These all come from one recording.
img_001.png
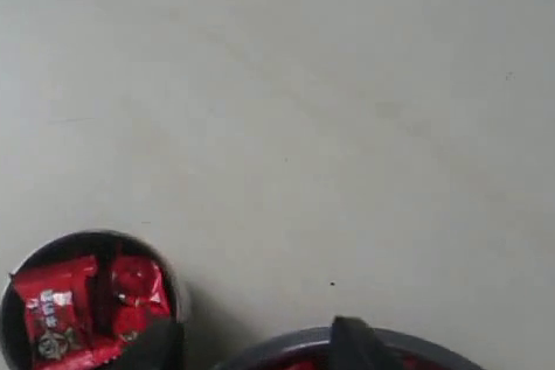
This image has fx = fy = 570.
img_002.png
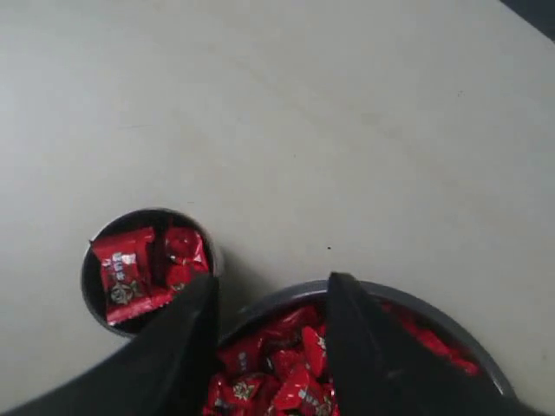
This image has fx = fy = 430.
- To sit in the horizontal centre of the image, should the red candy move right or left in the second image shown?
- right
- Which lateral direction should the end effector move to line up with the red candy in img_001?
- left
